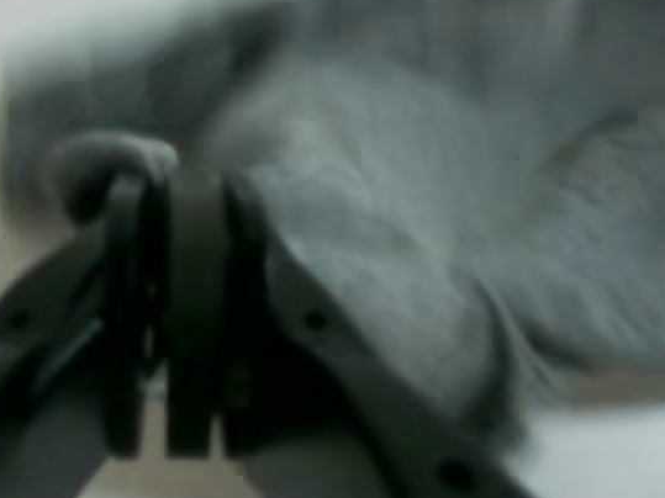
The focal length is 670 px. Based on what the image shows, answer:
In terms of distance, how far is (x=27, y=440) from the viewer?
0.071 metres

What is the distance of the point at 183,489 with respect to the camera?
29.3cm

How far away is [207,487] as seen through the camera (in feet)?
0.968

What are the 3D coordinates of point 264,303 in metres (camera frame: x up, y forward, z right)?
(-0.007, 0.091, -0.009)

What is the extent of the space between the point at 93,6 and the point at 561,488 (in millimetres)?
354

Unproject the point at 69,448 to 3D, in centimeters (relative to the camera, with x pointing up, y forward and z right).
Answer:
(-2.7, 8.4, -3.5)

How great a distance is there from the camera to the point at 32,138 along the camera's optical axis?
0.339 meters

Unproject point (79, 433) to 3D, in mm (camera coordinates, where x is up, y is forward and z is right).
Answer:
(-25, 86, -34)

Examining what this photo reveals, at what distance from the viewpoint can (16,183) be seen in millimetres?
332

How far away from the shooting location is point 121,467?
29.3 centimetres

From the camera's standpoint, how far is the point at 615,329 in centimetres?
30.5

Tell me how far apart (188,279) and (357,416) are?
35 mm

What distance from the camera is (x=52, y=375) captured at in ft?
0.245

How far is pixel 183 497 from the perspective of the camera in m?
0.292

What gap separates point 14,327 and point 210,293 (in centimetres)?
2.8
